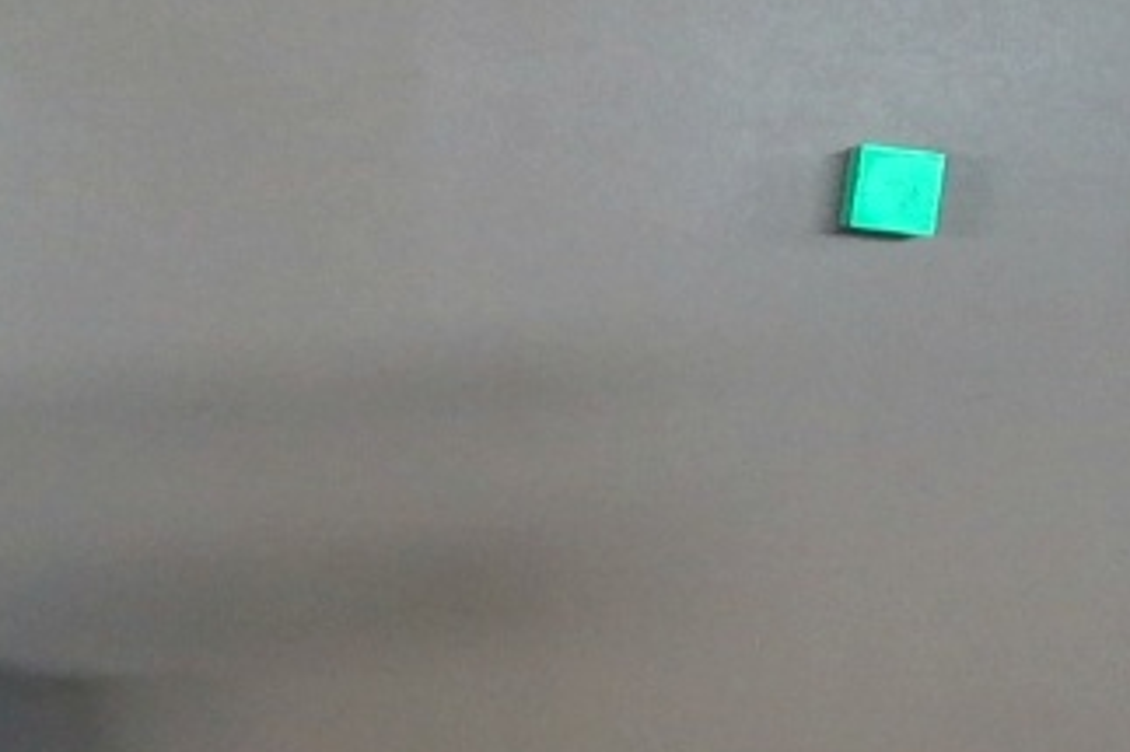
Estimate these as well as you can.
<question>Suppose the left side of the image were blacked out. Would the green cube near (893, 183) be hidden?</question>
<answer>no</answer>
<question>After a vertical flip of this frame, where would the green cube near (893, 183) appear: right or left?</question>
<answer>right</answer>
